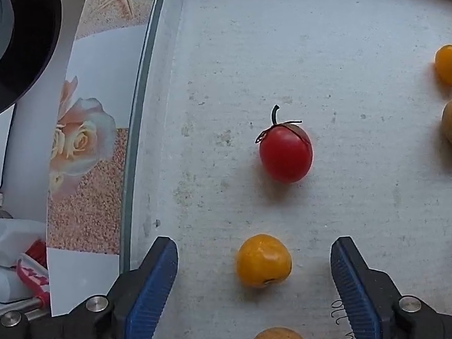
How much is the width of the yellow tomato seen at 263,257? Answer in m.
The span of the yellow tomato seen at 263,257 from edge to edge is 0.022 metres.
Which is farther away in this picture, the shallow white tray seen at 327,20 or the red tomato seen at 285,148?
From the camera's viewpoint, the farther of the shallow white tray seen at 327,20 and the red tomato seen at 285,148 is the shallow white tray.
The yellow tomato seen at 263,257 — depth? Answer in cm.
The depth of the yellow tomato seen at 263,257 is 11.4 centimetres.
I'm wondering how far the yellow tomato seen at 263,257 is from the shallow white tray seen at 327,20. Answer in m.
distance from the shallow white tray seen at 327,20 to the yellow tomato seen at 263,257 is roughly 0.126 metres
